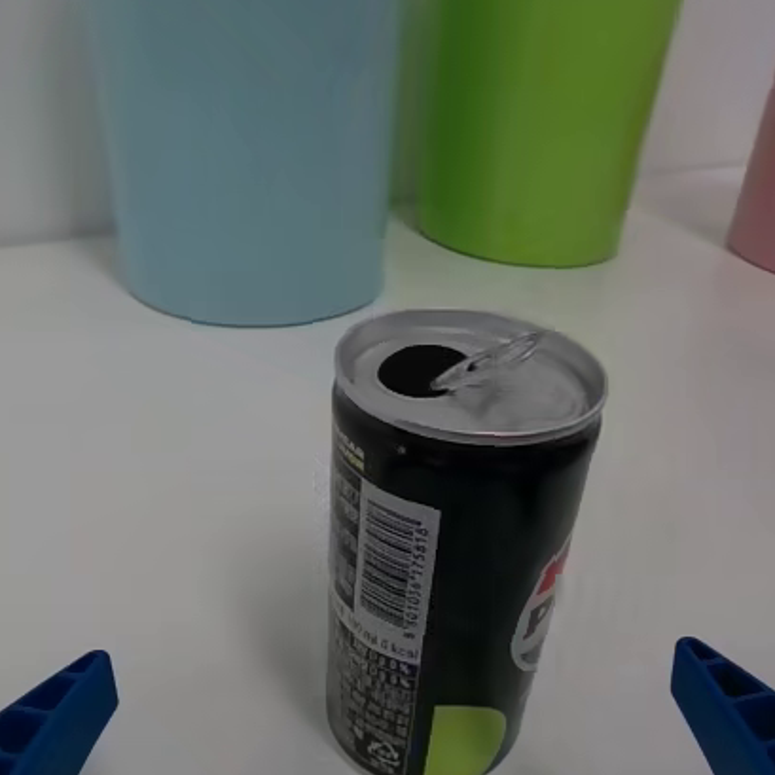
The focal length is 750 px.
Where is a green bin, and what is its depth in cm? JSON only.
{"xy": [556, 8], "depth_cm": 41.3}
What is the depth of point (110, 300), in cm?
40.7
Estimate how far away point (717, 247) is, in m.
0.56
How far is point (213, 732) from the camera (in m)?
0.19
